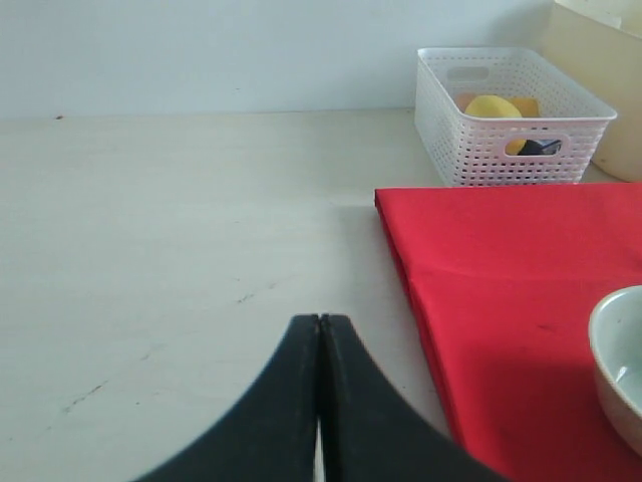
(1) Looking at the image, does the white perforated basket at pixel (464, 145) sit to the right of the end effector? (yes/no)
Solution: Yes
(2) How much more forward travel do the fingers need to be level with the red cloth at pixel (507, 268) in mm?
Solution: About 245 mm
(3) 500 mm forward along the gripper axis — would that still leave it short of the white perforated basket? (yes/no)
Solution: No
(4) In which direction and by how much should the end effector translate sideways to align with the red cloth in mm?
Solution: Right: 144 mm
